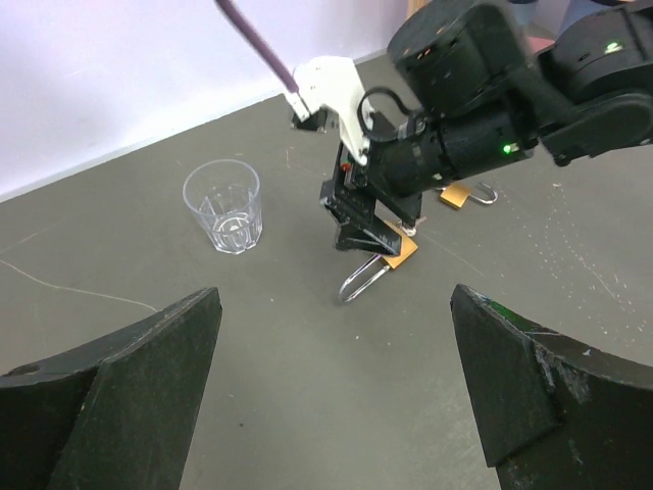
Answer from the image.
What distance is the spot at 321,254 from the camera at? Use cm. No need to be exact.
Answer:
Approx. 50 centimetres.
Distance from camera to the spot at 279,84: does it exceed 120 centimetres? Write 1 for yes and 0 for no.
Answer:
0
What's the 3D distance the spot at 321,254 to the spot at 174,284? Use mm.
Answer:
Approx. 179 millimetres.
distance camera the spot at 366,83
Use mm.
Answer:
Approx. 690 millimetres.
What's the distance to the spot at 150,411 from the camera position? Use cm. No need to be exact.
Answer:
Approx. 9 centimetres.
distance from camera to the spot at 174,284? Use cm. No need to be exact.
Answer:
Approx. 47 centimetres.
